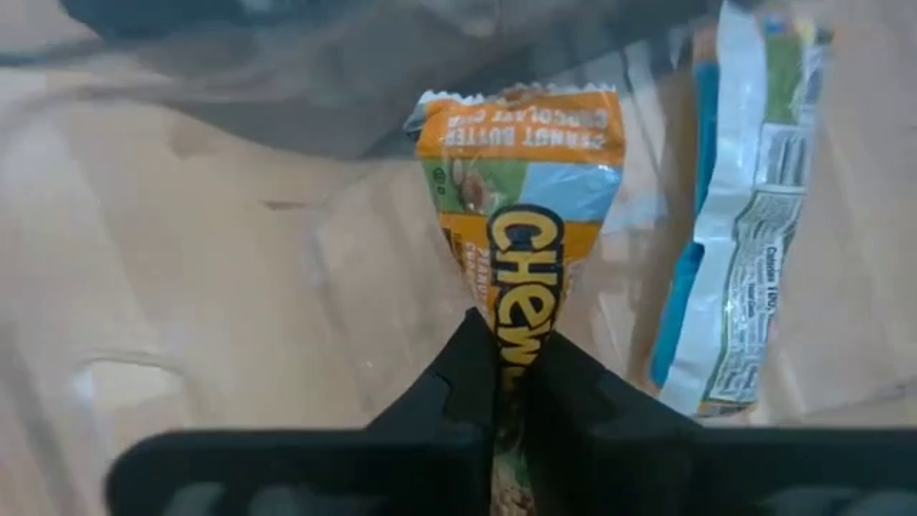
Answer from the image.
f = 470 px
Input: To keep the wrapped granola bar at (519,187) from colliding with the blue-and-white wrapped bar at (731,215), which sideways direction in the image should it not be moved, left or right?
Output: Right.
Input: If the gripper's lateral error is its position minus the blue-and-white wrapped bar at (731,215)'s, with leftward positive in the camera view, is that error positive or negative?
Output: Positive.
